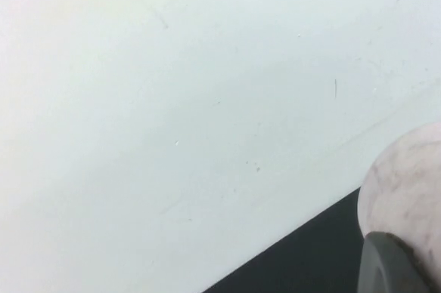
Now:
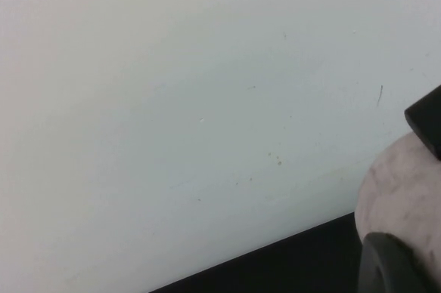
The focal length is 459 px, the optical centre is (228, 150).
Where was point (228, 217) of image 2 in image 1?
[221, 231]
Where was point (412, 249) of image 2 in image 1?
on the gripper
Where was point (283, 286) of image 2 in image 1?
[286, 285]
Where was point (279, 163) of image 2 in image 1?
[258, 169]
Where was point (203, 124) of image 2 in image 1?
[178, 146]
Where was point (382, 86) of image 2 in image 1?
[335, 79]
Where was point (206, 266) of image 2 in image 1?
[210, 284]
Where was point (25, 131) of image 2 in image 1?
[10, 188]
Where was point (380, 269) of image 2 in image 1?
on the gripper
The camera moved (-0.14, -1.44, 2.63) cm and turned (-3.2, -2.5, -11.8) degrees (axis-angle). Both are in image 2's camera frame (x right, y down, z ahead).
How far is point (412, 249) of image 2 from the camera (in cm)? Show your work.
In image 1: it moves with the camera, so can't triangulate
Depth by eye ≈ 10.2 cm
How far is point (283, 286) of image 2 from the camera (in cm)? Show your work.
In image 1: (286, 285)
Lens distortion: small
Without the rotation = (286, 285) rotated by (3.2, 2.5, 11.8) degrees = (279, 269)
Shift in y = 269 − 286 = -17 px
Pixels from centre = 269 − 150 = 119 px
Depth = (focal length × move down − pixels from centre × move ahead) / shift = (459 × (-1.44) − 119 × 2.63) / (-17) = (-660.96 − 312.97) / (-17) = -973.93 / (-17) = 57.3 cm
